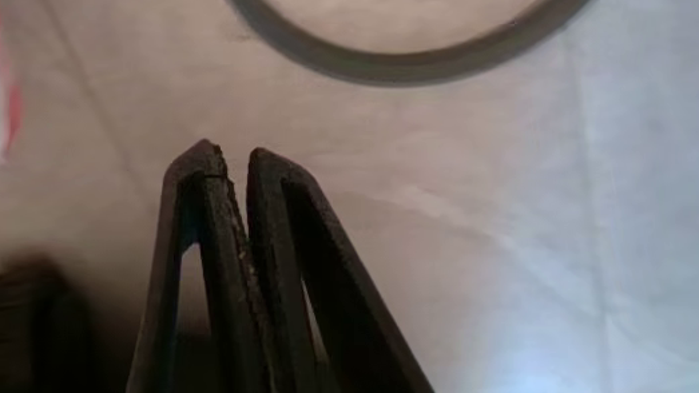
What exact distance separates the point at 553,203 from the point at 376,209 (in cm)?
12.9

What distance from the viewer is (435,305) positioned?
0.724m

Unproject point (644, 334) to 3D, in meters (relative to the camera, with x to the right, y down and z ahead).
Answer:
(0.239, 0.115, 0.771)

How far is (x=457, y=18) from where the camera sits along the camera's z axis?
0.563 metres

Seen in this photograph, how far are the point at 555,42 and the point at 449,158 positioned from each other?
0.343ft

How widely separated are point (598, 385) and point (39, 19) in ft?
1.870

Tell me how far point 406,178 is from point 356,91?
0.085 m

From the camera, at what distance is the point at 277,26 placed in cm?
54.4

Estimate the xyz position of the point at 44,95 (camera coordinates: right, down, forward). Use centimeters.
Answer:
(-20.5, -6.9, 55.6)

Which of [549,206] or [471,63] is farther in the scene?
[549,206]

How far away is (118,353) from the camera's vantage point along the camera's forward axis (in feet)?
2.339

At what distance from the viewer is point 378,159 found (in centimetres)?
62.5

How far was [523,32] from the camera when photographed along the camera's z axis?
57.0cm

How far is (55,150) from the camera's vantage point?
0.585 m

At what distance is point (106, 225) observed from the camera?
0.633m

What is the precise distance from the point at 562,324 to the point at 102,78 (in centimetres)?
42.9

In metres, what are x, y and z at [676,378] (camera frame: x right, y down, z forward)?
(0.277, 0.159, 0.809)

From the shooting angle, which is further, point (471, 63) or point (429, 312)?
point (429, 312)

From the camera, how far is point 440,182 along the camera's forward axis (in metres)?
0.644

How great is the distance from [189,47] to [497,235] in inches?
11.03
